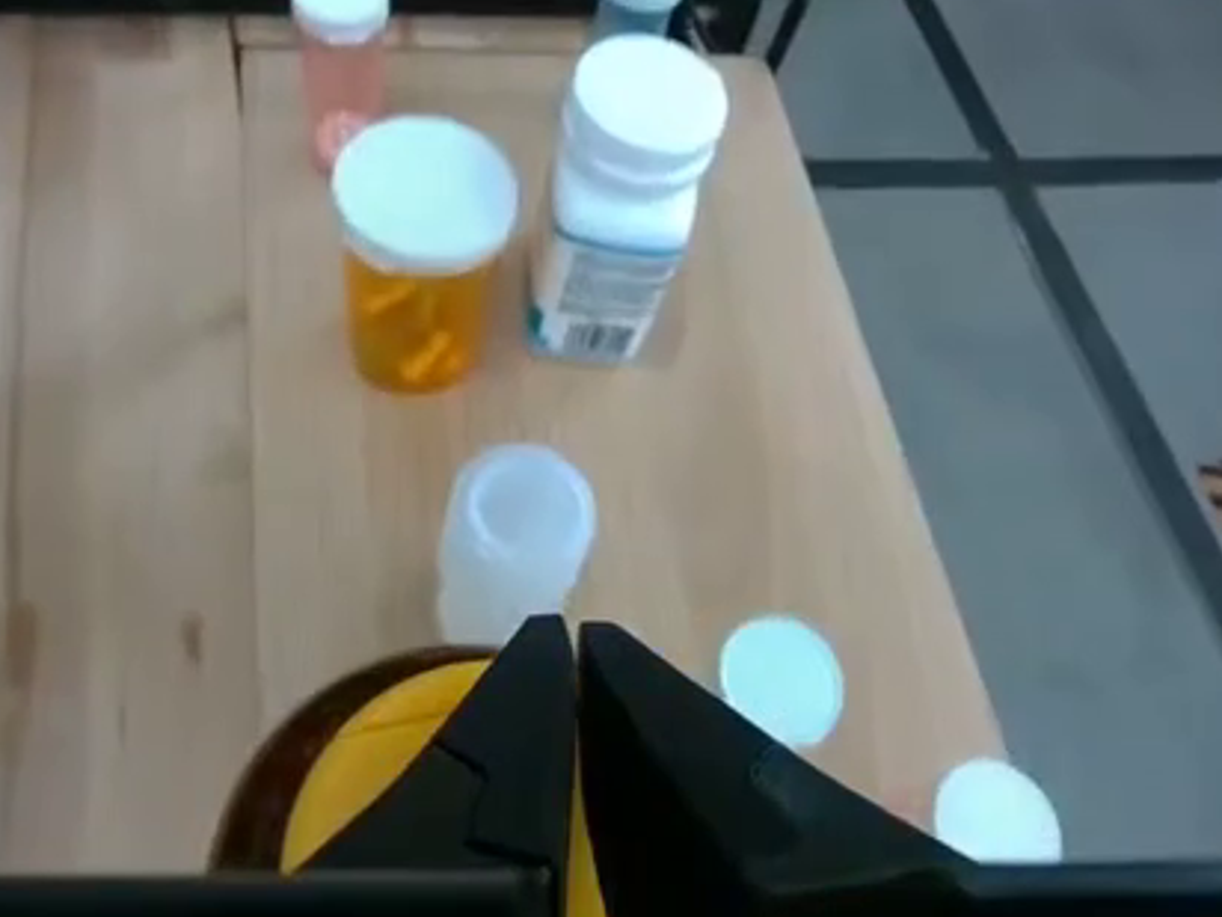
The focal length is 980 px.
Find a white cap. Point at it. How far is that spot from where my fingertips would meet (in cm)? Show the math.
Where the fingertips would meet: at (591, 682), depth ≈ 10.9 cm
White cap: at (422, 173), depth ≈ 23.4 cm
Ahead = object depth - fingertip depth = 23.4 - 10.9 = 12.5 cm
Right of the fingertips ≈ -2.9 cm
Down from the fingertips ≈ -10.1 cm
Straight-line distance = √(ahead² + right² + down²) = √(12.5² + (-2.9)² + (-10.1)²) = 16.3 cm
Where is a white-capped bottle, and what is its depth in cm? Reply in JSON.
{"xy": [645, 105], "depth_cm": 23.6}
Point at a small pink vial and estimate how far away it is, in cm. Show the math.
Position in the image: (348, 40)
Opposite edges: (304, 77), (384, 77)
Span in pixels = 384 - 304 = 80 px
Physical span ≈ 2.5 cm
Depth = focal length × physical span / span in pixels = 980 × 2.5 / 80 = 30.6 cm
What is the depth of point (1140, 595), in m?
1.39
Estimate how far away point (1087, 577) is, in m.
1.40
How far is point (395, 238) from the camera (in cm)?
22.6
